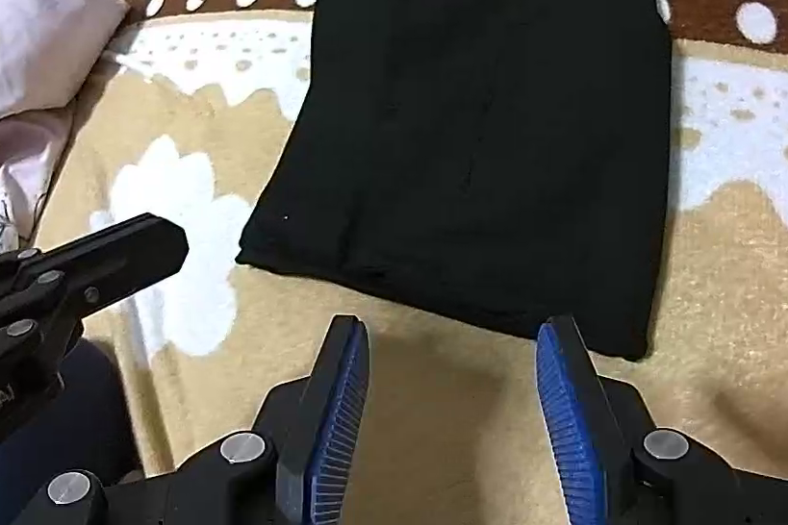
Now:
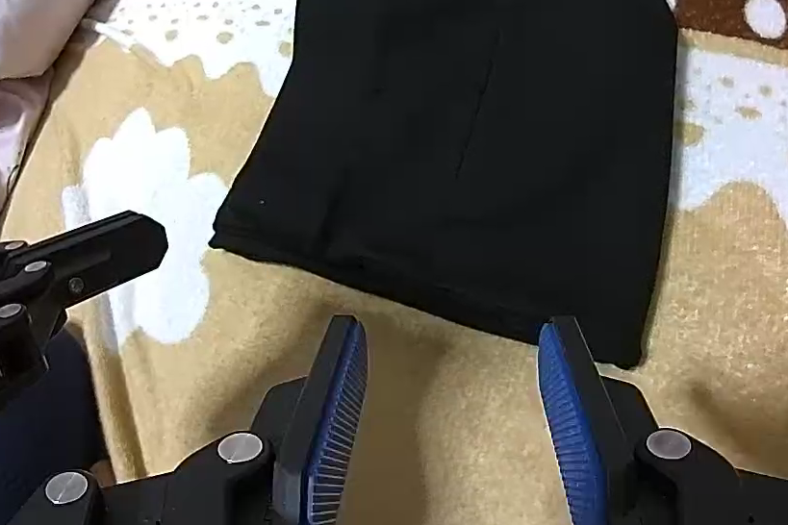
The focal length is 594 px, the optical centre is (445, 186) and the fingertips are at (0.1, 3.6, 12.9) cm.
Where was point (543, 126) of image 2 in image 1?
[547, 137]
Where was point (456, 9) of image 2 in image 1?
[462, 30]
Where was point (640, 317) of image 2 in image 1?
[645, 312]
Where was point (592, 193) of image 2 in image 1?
[595, 198]
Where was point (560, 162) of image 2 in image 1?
[564, 170]
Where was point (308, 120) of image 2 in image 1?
[325, 141]
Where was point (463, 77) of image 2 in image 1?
[470, 94]
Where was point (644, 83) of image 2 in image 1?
[642, 92]
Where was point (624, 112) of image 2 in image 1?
[624, 121]
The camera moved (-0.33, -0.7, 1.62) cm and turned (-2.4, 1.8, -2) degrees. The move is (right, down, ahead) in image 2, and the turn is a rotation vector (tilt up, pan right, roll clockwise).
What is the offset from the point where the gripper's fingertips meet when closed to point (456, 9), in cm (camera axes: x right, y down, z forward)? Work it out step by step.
In image 1: (462, 30)
Lens distortion: small
Corrected for the turn = (462, 30) rotated by (2.4, -1.8, 2) degrees = (449, 4)
Shift in x = 449 - 456 = -7 px, too small to triangulate
Estimated depth: about 32.0 cm
Right of the camera: about 0.6 cm
Down from the camera: about -9.9 cm
From the fingertips = (right, down, depth) - fingertips = (0.6, -9.9, 32.0) - (0.1, 3.6, 12.9) = (0.5, -13.5, 19.1) cm
Is that point where the fingertips would close? no
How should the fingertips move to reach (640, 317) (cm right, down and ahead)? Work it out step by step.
In image 1: (645, 312)
Lens distortion: small
Corrected for the turn = (645, 312) rotated by (2.4, -1.8, 2) degrees = (619, 292)
Shift in y = 292 - 317 = -25 px
Pixels from centre = 292 - 186 = 106 px
Depth = (focal length * move down - pixels from centre * move ahead) / shift = (594 * (-0.7) - 106 * 1.62) / (-25) = (-415.8 - 171.72) / (-25) = -587.52 / (-25) = 23.5 cm
Right of the camera: about 8.2 cm
Down from the camera: about 5.5 cm
From the fingertips = (right, down, depth) - fingertips = (8.2, 5.5, 23.5) - (0.1, 3.6, 12.9) = (8.1, 1.9, 10.6) cm
Is that point where the fingertips would close? no
